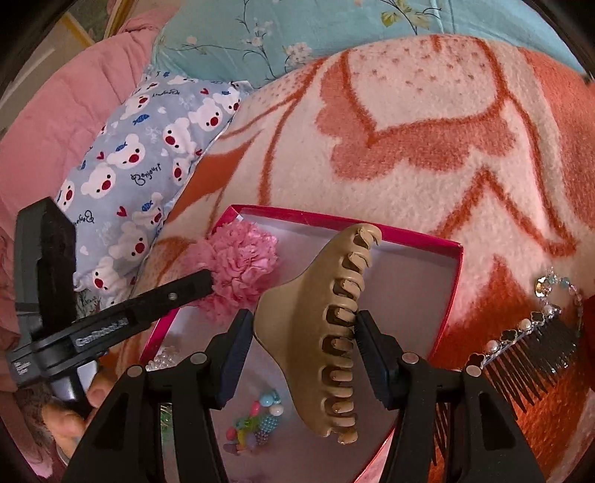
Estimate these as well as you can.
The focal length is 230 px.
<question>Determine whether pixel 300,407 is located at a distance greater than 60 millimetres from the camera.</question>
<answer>yes</answer>
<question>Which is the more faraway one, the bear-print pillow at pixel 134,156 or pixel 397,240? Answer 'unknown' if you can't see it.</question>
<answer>the bear-print pillow at pixel 134,156</answer>
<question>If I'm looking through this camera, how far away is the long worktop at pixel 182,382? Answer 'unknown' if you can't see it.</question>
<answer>unknown</answer>
